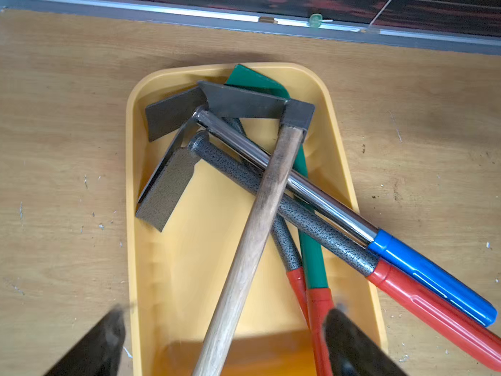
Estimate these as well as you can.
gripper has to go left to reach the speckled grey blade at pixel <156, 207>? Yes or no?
yes
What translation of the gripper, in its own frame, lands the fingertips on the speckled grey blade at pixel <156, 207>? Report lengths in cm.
7.1 centimeters left / 6.3 centimeters down / 17.8 centimeters forward
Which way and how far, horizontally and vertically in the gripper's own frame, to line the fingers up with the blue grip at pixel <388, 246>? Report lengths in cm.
16.3 centimeters right / 6.9 centimeters down
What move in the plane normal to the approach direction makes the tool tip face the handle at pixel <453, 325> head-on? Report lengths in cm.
20.6 centimeters right / 11.2 centimeters down
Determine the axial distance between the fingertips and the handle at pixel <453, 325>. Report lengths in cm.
around 7.5 centimeters
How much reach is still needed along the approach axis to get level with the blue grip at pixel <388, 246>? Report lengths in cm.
around 12.1 centimeters
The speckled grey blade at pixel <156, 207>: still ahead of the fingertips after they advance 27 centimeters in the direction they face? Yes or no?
no
